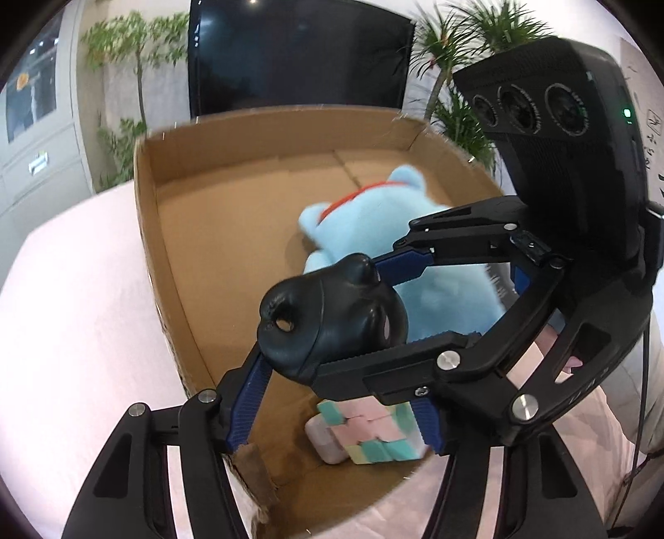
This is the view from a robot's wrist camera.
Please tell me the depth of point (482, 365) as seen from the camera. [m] Looks like 0.060 m.
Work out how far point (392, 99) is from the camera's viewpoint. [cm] That's 111.8 cm.
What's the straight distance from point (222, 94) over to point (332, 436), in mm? Approximately 1098 mm.
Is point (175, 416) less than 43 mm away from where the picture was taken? Nope.
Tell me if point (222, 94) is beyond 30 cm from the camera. Yep.
